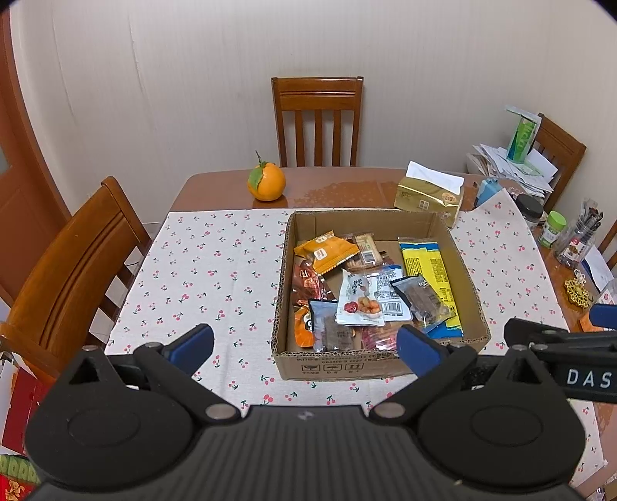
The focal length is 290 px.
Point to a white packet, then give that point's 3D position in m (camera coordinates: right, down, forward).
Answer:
[361,298], at (0.070, 0.049, 0.353)

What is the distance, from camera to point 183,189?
0.64 m

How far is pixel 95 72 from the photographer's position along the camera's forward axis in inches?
35.31

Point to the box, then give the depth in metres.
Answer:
[343, 364], 0.290 metres

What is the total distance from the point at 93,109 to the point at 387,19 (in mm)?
1473

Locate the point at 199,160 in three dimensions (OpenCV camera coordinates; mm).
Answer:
(-537, -498, 1323)

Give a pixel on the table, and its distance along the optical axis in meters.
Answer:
(347, 188), 0.617 meters

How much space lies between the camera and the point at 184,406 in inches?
2.38

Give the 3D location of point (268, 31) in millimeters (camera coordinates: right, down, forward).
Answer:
(-150, -924, 882)

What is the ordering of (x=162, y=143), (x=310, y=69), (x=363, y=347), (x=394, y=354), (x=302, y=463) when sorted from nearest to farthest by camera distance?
(x=302, y=463) < (x=394, y=354) < (x=363, y=347) < (x=310, y=69) < (x=162, y=143)

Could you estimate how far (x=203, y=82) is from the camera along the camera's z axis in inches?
40.67

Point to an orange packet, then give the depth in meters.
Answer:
[326,251], 0.399 meters

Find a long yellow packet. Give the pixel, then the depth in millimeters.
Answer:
(429, 269), 397 millimeters

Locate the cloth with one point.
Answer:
[216,266]

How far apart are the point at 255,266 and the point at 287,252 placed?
0.09m

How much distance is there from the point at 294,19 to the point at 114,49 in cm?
85.0

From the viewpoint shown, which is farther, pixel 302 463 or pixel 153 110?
pixel 153 110

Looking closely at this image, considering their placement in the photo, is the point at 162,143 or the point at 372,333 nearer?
the point at 372,333

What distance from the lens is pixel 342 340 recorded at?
320 mm

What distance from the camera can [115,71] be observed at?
91.8 centimetres

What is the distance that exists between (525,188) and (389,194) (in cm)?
75.2

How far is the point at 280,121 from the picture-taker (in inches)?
43.61

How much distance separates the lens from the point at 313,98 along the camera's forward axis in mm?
1049
